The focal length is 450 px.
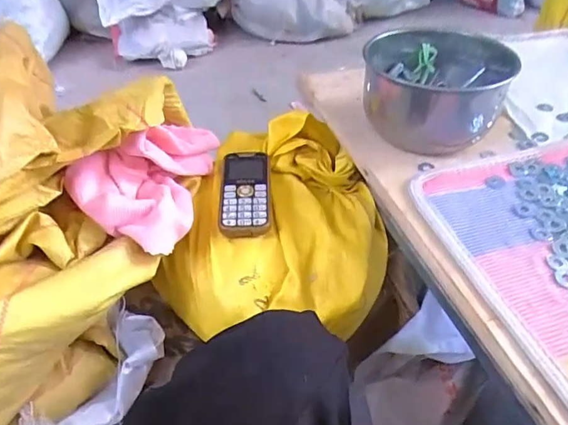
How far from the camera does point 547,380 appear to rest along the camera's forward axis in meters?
0.306

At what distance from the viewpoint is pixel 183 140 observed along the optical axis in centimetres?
54.7

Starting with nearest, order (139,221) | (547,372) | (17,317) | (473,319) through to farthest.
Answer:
1. (547,372)
2. (473,319)
3. (17,317)
4. (139,221)

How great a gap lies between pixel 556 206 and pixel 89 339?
524mm

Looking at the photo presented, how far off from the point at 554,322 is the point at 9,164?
45.6 cm

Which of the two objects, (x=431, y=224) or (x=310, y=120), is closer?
(x=431, y=224)

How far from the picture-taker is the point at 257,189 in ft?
1.766

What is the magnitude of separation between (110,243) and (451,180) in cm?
36.3

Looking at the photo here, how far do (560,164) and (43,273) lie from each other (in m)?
0.557

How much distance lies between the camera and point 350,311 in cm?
49.0

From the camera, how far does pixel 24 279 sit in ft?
1.419

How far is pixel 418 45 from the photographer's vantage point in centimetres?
61.5

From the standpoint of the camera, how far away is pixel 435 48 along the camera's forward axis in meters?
0.598

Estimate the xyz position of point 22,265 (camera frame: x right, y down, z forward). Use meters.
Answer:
(-0.253, 0.052, 0.448)

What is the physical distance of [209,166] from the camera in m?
0.594

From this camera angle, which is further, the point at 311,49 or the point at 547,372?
the point at 311,49

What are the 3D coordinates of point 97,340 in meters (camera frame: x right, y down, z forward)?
(-0.214, 0.148, 0.524)

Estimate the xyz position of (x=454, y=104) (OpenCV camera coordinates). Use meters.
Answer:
(0.185, -0.117, 0.486)

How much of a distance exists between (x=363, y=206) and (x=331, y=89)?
0.620 feet

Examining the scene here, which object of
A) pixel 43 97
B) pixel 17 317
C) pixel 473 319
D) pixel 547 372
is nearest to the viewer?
pixel 547 372

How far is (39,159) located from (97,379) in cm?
26.5

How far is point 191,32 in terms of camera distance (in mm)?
1540

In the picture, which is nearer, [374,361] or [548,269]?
[548,269]
